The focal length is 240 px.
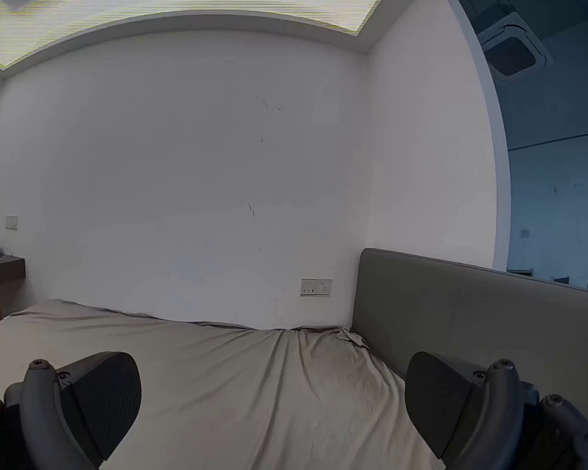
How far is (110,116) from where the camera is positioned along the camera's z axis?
1021 millimetres

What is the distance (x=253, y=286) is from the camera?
4.106 feet

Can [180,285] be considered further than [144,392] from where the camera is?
Yes

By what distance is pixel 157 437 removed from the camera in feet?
1.28

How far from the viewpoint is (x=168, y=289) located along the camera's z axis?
1.15 metres

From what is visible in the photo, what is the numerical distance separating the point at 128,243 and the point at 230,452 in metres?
1.14

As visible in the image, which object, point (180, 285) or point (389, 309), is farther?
point (180, 285)

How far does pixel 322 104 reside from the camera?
1.29 m

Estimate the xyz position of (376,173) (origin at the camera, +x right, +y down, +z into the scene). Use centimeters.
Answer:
(48.5, -36.2, 131.5)

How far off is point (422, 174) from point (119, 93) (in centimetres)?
173.2

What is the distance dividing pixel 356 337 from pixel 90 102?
214.8 centimetres

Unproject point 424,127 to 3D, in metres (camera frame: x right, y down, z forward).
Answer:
(0.593, -0.483, 0.901)

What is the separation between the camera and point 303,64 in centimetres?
125.6

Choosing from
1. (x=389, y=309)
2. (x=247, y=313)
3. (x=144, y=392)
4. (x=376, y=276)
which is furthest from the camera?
(x=247, y=313)

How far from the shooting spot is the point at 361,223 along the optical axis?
1.37 metres

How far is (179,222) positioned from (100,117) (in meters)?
0.88

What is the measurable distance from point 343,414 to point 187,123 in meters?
1.50

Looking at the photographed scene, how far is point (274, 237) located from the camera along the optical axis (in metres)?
1.26

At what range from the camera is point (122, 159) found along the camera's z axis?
3.478ft

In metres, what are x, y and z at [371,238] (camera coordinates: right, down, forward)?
(0.449, 0.018, 1.326)

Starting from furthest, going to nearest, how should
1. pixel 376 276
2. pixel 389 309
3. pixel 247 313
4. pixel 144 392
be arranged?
pixel 247 313 > pixel 376 276 > pixel 389 309 > pixel 144 392

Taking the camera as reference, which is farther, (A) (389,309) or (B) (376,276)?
(B) (376,276)

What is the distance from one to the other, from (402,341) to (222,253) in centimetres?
96.2
